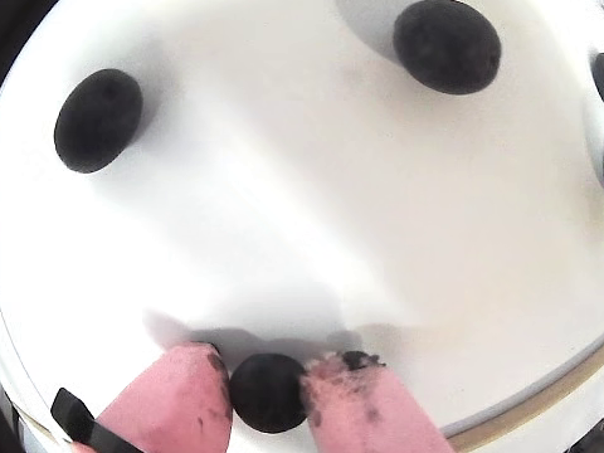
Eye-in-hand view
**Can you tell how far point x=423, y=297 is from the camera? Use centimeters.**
12.1

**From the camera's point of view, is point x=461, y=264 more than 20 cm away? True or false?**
false

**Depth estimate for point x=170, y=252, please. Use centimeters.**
11.9

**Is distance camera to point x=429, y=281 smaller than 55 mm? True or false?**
false

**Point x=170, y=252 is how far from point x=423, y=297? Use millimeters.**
71

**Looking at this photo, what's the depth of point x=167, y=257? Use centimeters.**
11.9

